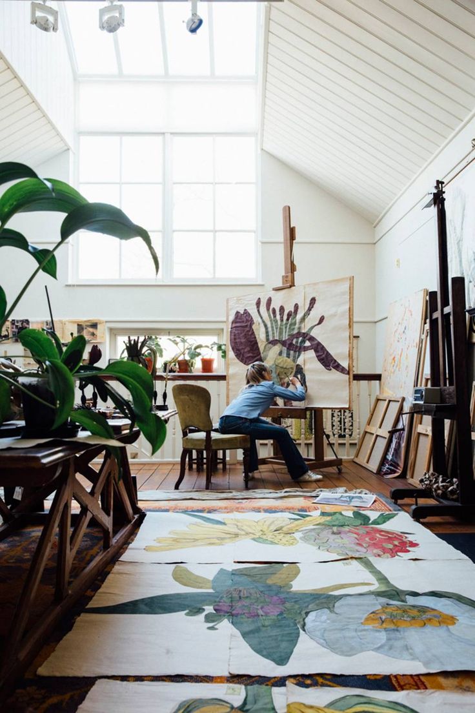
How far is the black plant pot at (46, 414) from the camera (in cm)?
171.4
